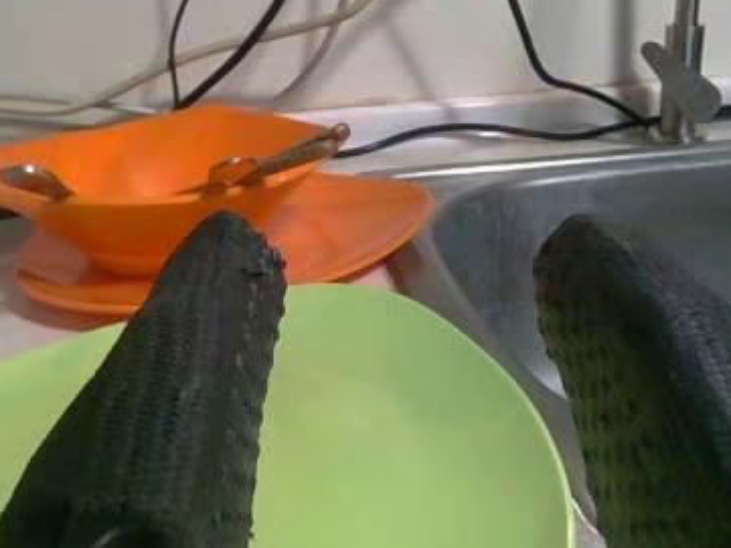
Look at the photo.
The range from the camera to the surface at [65, 102] is 578 millimeters.
From the camera's viewpoint, the closer of the surface at [25, 146] and the surface at [308, 288] is the surface at [308, 288].
The surface at [474, 211] is at a depth of 531 millimeters.
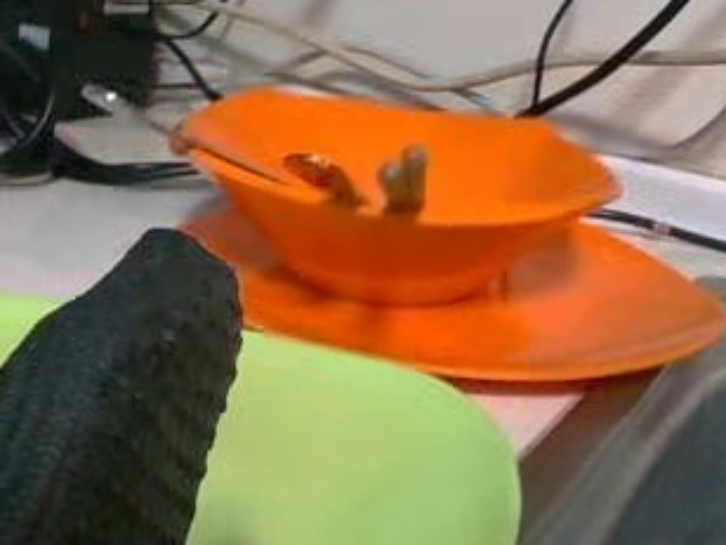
The range from the camera to the surface at [491, 81] is 542 millimeters.
From the camera's viewpoint, the closer of the surface at [430, 463] and the surface at [592, 468] is the surface at [430, 463].
The surface at [133, 60] is at a depth of 650 millimeters.
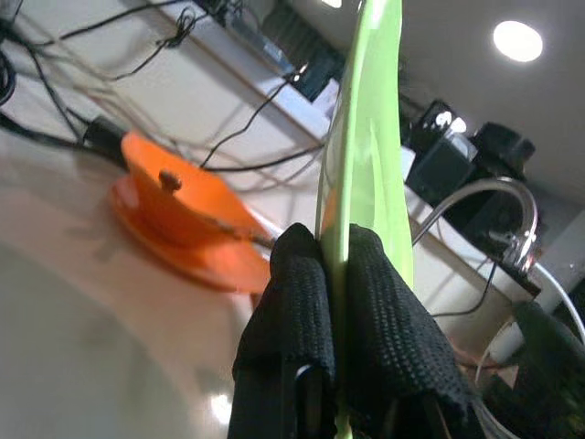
The range from the camera to the surface at [196, 99] is 562 millimeters.
From the camera's viewpoint, the closer of the surface at [13, 53] and the surface at [315, 315] is the surface at [315, 315].
The surface at [346, 240] is at a depth of 74 millimeters.
